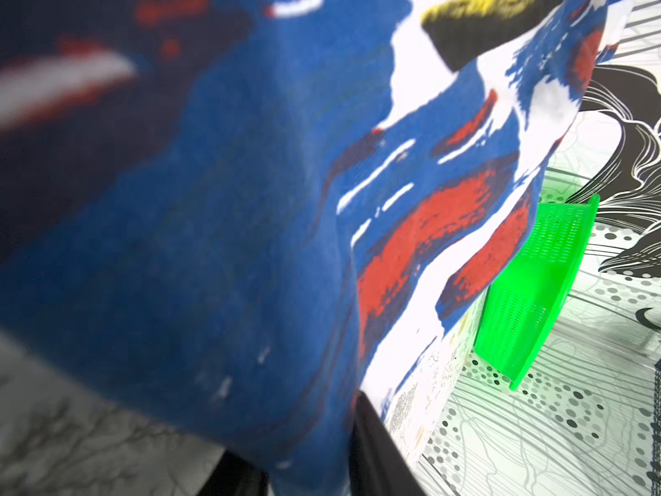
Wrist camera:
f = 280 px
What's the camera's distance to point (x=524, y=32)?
The range from the camera to point (x=524, y=32) is 13.6cm.
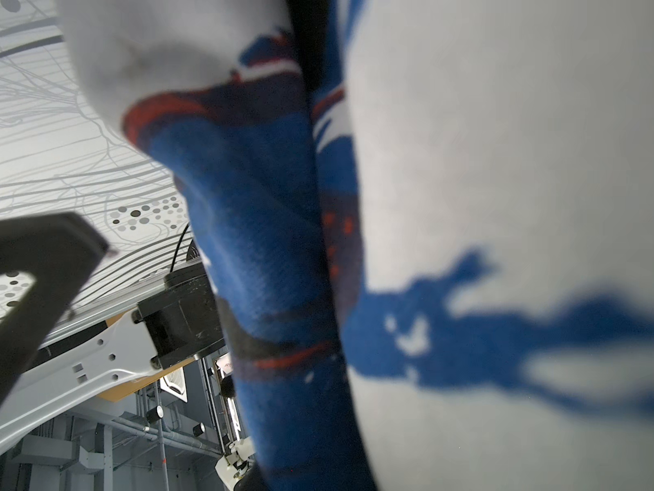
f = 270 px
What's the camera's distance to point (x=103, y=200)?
The range from the camera to point (x=103, y=200) is 52.1cm.
